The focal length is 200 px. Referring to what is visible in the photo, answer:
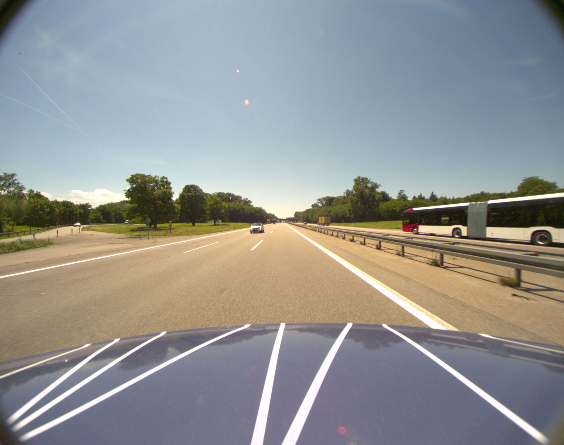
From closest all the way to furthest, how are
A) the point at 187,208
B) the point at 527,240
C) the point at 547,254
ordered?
the point at 547,254
the point at 527,240
the point at 187,208

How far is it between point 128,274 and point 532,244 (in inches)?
1025

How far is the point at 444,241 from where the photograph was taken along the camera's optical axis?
16543 millimetres

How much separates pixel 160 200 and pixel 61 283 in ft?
144

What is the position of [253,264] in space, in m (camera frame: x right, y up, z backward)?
(-1.16, -1.58, -7.79)

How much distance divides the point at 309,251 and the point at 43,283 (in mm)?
10122

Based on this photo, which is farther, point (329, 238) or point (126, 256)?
point (329, 238)

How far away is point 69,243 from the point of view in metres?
19.6

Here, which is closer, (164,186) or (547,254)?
(547,254)

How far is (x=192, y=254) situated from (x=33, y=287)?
576 centimetres

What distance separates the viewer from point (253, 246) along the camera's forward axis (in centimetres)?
1376

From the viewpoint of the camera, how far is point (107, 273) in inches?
287

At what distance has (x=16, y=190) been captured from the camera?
37.2m

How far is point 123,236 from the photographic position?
28.2 metres

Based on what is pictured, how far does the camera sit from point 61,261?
10.2 metres

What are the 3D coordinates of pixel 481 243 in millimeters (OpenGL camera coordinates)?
(15075, -1432, -15036)

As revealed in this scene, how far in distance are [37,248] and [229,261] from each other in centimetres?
1882

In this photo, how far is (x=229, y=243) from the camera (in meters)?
16.7

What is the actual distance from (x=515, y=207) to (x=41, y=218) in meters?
115

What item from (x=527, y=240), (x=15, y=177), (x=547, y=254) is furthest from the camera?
(x=15, y=177)

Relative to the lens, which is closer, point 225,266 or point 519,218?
point 225,266

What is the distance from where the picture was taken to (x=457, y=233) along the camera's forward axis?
18763mm

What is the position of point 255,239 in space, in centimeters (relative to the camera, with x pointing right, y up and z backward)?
(-267, -143, -1951)
